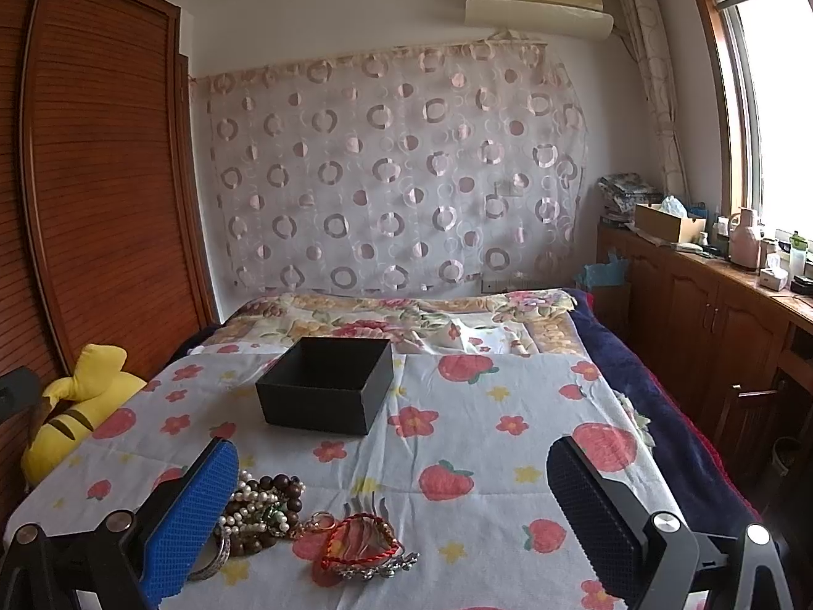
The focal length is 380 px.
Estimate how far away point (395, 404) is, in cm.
44.6
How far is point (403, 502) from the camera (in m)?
0.303
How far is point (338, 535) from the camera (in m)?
0.272
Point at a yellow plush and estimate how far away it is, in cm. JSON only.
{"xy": [98, 386], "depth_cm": 63.4}
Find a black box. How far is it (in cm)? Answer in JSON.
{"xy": [348, 397], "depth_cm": 37.2}
